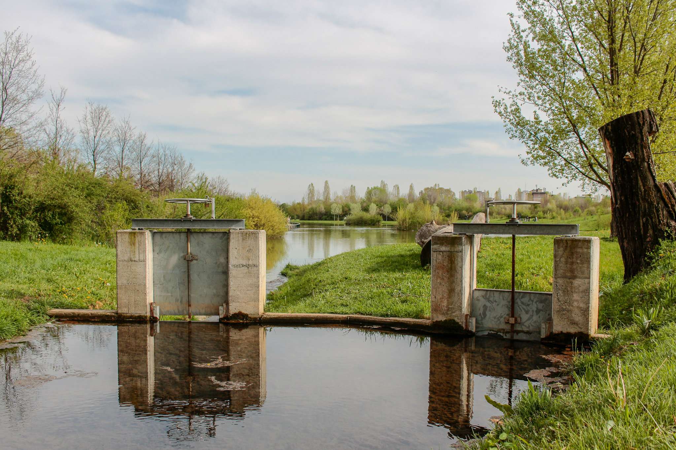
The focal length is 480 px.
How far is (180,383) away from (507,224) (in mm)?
5328

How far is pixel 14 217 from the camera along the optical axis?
68.9 feet

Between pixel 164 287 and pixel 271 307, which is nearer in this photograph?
pixel 164 287

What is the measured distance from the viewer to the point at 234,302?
8.50 m

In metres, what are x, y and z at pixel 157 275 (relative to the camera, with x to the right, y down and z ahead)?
(-3.38, 0.94, 8.89)

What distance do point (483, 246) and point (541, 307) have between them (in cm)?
872

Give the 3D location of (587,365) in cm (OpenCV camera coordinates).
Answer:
(290, 163, 552)

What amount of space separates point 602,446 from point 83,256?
1682cm

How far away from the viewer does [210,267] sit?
885 cm

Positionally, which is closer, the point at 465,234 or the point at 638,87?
the point at 465,234

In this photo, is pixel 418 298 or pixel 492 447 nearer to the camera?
pixel 492 447

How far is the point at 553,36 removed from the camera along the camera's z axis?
1909cm

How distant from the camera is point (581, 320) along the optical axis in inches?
279

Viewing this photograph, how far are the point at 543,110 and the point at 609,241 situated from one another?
6.16 m

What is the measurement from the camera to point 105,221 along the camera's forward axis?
25031 millimetres

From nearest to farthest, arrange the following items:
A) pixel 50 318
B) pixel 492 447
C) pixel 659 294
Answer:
pixel 492 447, pixel 659 294, pixel 50 318

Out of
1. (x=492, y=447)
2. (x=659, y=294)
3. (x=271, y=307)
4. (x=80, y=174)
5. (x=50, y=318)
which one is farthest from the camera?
(x=80, y=174)

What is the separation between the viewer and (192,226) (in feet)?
27.6

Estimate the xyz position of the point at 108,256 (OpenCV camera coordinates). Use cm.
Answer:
(-825, 114, 1711)

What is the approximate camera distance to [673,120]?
16234mm

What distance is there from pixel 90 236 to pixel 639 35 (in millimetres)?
25449

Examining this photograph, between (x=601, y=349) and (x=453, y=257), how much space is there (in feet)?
8.02

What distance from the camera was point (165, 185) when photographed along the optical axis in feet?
194
